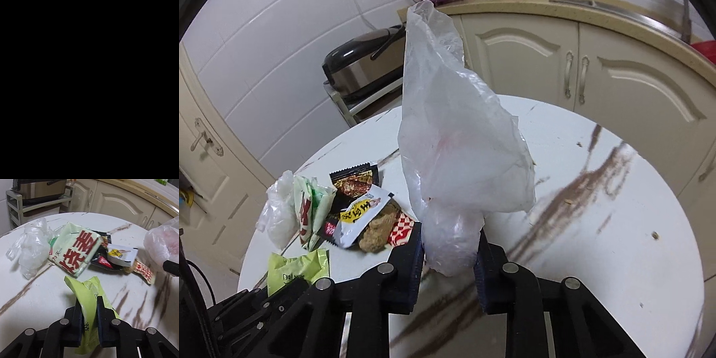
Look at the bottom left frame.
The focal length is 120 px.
the lime-green wrapper near (86,294) depth value	11 cm
the dark snack wrapper near (103,260) distance from lens	23 cm
measured depth of the spot at pixel (162,277)	27 cm
nearest pick (the red-and-white checked wrapper near (143,272), the spot at pixel (63,340))	the spot at pixel (63,340)
the spot at pixel (38,214) depth (from camera)	74 cm
the spot at pixel (78,211) vs the spot at pixel (21,190) closest	the spot at pixel (21,190)
measured depth of the spot at pixel (173,188)	77 cm
depth reading for the spot at pixel (168,204)	81 cm
